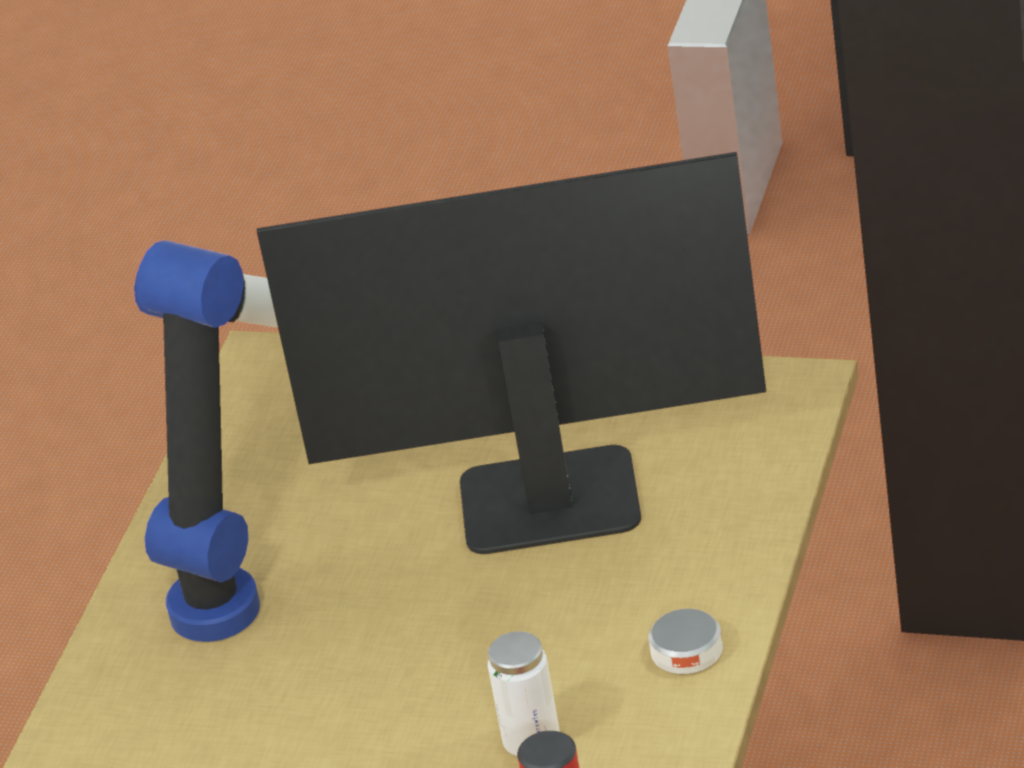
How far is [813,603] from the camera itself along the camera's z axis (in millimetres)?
5720

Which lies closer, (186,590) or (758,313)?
(186,590)

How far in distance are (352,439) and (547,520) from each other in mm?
264

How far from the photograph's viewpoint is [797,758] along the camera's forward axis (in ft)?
17.865

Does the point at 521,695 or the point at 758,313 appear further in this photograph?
the point at 758,313

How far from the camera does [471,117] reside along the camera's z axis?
6.988 metres

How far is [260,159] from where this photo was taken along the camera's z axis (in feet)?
22.884

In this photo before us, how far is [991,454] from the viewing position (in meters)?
5.363

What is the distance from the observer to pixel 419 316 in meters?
4.326

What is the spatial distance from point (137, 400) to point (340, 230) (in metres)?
2.222

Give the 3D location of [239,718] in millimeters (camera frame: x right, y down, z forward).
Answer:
(-323, 397, 4275)

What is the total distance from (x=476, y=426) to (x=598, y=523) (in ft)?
0.636

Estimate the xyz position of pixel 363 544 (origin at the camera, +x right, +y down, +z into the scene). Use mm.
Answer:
(-185, 200, 4501)

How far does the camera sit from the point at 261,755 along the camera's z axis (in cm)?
421.8

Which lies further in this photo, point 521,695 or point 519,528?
point 519,528

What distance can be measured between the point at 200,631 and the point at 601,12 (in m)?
3.086

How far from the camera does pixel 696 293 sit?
4337 mm
